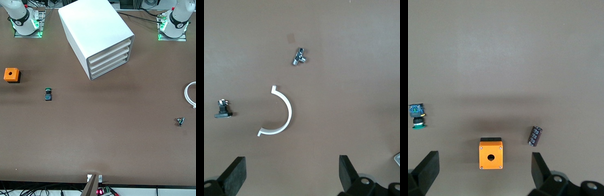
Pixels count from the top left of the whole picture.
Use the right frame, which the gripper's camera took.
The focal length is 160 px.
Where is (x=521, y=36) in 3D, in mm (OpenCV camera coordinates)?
(48, -190, 488)

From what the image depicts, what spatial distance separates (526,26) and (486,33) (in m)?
0.126

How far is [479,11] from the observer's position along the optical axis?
0.464 m

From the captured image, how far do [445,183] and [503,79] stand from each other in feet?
1.394

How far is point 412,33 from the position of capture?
1.494ft

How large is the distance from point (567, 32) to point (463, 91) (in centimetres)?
37.6

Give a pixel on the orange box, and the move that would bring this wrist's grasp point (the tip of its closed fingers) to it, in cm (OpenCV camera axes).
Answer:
(491,163), offset (-2.7, 14.4, 32.4)

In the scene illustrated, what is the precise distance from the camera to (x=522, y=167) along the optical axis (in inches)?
22.36

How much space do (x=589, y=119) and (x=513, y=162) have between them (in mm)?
305

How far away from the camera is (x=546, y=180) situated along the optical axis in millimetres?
108

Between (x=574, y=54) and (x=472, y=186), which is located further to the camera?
(x=472, y=186)

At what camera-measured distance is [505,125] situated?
533mm

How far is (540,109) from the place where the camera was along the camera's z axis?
0.536 metres

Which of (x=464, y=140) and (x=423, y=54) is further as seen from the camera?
(x=464, y=140)

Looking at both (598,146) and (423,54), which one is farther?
(598,146)

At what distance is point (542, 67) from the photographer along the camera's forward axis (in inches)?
20.13

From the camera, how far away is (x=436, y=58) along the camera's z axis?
475 mm

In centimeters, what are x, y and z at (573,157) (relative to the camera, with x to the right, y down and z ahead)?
(24.4, 21.4, 57.9)
